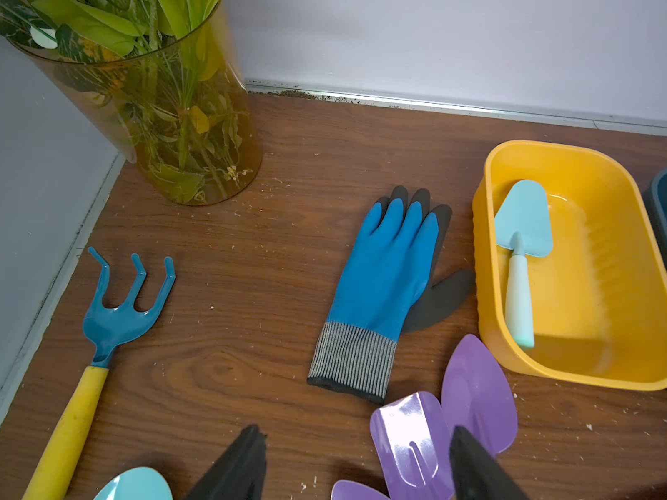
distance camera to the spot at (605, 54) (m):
0.380
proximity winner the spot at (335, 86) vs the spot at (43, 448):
spot at (43, 448)
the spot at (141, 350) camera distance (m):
0.298
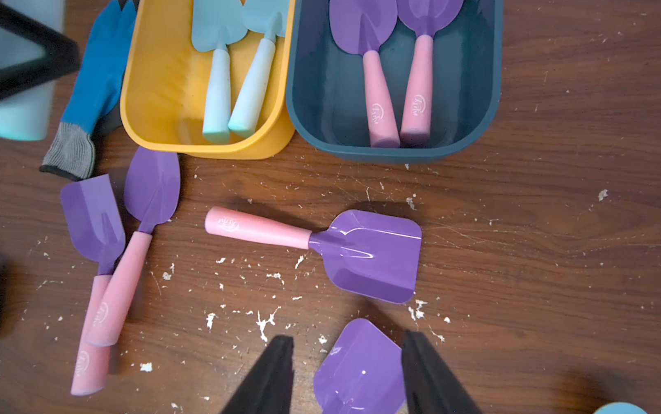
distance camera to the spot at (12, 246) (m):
0.361
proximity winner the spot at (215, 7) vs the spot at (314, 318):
spot at (314, 318)
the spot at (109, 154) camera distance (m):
0.352
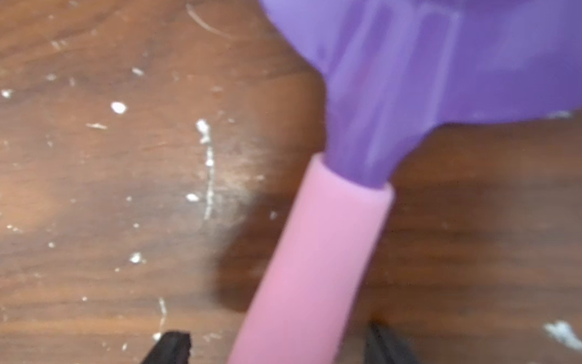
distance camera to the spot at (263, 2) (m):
0.073
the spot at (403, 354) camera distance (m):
0.088
